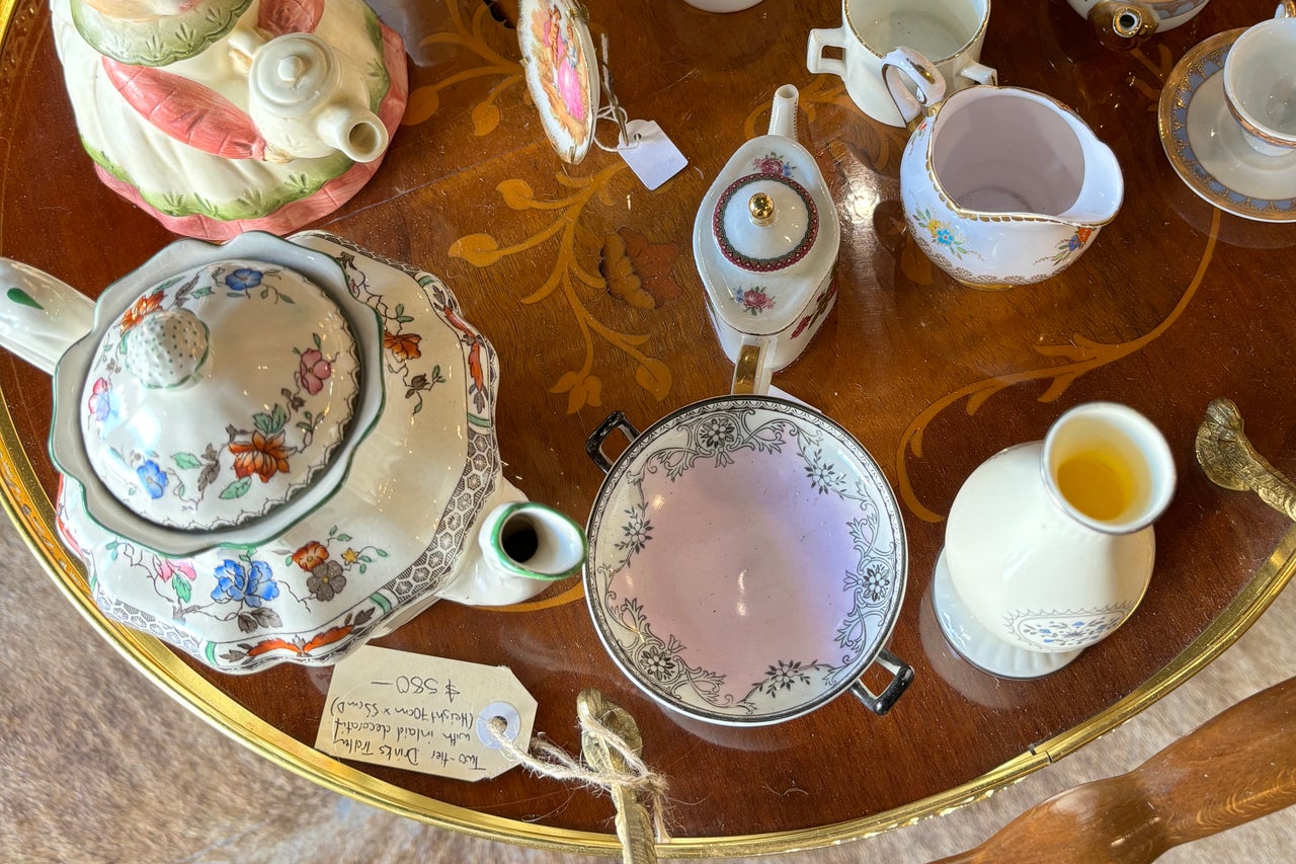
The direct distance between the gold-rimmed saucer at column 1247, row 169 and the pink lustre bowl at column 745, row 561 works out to 28.2 centimeters.
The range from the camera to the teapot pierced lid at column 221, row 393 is 54.5 centimeters.
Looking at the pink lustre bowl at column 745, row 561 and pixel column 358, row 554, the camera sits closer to pixel column 358, row 554.
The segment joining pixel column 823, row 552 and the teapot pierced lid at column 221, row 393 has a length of 26.4 centimeters.
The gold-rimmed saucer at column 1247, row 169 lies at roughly 74.4 centimeters from the camera.
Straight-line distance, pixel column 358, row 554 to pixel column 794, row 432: 18.8 centimeters.
